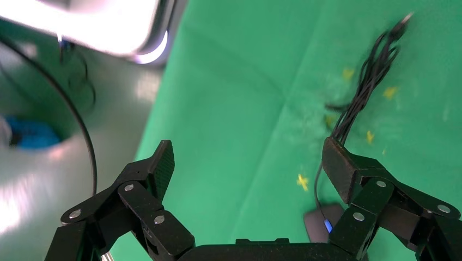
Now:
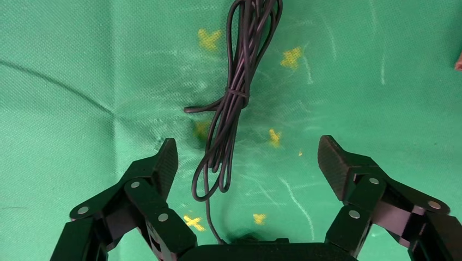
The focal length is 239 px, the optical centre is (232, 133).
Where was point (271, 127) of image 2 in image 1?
[369, 130]
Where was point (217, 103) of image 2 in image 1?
[343, 106]
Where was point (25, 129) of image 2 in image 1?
[241, 97]
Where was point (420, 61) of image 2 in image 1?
out of view
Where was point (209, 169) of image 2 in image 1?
hidden
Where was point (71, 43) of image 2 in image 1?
[282, 61]
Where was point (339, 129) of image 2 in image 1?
[412, 143]
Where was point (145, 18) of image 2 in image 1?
[320, 57]
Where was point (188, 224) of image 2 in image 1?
[298, 183]
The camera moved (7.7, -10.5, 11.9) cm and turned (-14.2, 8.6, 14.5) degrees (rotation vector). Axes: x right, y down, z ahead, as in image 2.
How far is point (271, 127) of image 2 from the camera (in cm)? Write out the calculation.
Same point in image 1: (369, 130)
Lens distortion: small
Without the rotation = (369, 130) rotated by (14.2, -8.6, -14.5) degrees = (318, 42)
Shift in y = 42 − 127 = -85 px
Pixels from centre = 42 − 133 = -91 px
Depth = (focal length × move down − pixels from centre × move ahead) / shift = (239 × (-10.5) − (-91) × 11.9) / (-85) = (-2509.5 − (-1082.9)) / (-85) = -1426.6 / (-85) = 16.8 cm
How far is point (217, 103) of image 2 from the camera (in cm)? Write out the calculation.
Same point in image 1: (343, 106)
Lens distortion: small
Without the rotation = (343, 106) rotated by (14.2, -8.6, -14.5) degrees = (291, 23)
Shift in y = 23 − 103 = -80 px
Pixels from centre = 23 − 133 = -110 px
Depth = (focal length × move down − pixels from centre × move ahead) / shift = (239 × (-10.5) − (-110) × 11.9) / (-80) = (-2509.5 − (-1309)) / (-80) = -1200.5 / (-80) = 15.0 cm
